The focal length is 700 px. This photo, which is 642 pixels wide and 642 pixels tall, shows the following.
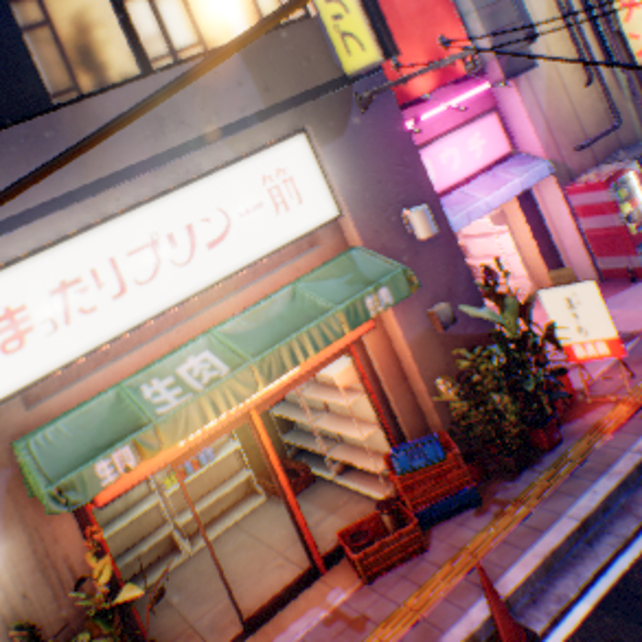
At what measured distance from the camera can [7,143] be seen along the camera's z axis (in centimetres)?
723

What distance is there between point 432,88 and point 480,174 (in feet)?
7.86

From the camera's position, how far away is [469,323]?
36.1 ft

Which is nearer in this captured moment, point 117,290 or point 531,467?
point 117,290

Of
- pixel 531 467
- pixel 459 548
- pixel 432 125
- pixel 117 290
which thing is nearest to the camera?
pixel 117 290

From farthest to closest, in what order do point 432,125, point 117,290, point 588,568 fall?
point 432,125 > point 588,568 > point 117,290

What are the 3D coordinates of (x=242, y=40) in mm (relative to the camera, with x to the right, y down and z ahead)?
(-219, -801, 1882)

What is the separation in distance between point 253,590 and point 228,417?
2.62 m

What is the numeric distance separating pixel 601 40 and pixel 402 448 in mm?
10629

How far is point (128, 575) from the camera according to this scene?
38.1 ft

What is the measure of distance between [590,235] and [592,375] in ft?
13.2

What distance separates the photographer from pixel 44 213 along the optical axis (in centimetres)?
750

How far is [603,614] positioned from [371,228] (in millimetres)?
4882

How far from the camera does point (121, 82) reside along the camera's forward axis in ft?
26.3

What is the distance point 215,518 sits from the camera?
12.3 metres

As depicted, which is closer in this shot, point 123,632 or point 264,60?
point 123,632

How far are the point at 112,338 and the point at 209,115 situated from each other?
3.03 meters

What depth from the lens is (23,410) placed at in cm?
778

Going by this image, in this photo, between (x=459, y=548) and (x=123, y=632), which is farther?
(x=459, y=548)

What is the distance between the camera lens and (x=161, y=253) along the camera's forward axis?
842 centimetres

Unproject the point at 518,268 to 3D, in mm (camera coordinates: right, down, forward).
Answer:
(4125, -1282, 15926)

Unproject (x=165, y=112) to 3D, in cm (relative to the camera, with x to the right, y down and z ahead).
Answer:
(-192, -258, 825)

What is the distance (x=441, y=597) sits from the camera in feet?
29.4
